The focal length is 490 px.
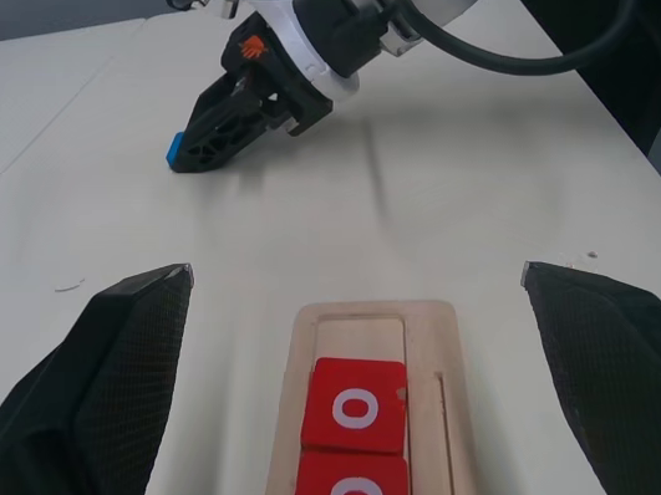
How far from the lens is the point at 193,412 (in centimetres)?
17.5

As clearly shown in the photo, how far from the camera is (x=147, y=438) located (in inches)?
3.04

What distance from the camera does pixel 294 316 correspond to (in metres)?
0.200

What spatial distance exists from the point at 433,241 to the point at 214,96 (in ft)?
0.486

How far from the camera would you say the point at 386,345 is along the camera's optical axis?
177mm

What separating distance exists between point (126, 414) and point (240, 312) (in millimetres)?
137

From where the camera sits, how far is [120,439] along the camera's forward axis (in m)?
0.067

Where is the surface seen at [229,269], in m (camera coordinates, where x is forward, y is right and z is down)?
(0.227, -0.047, 0.010)

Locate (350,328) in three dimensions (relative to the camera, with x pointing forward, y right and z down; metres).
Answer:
(0.185, 0.007, 0.031)

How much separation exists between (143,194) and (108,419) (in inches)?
9.52

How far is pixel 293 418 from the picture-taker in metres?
0.160

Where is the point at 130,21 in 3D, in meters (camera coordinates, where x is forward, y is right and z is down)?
(0.588, -0.248, -0.281)

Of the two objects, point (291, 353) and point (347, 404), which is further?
point (291, 353)

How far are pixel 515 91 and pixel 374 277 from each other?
178 millimetres

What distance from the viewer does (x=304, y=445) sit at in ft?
0.484

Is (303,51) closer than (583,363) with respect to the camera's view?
No

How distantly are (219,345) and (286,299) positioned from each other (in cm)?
3.4

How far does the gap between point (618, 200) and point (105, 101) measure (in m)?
0.388

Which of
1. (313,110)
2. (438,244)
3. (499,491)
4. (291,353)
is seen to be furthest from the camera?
(313,110)

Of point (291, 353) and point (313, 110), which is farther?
point (313, 110)

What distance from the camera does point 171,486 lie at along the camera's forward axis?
0.512ft

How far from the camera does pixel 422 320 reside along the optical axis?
18.2cm

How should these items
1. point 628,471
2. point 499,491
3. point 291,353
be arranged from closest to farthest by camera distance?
1. point 628,471
2. point 499,491
3. point 291,353
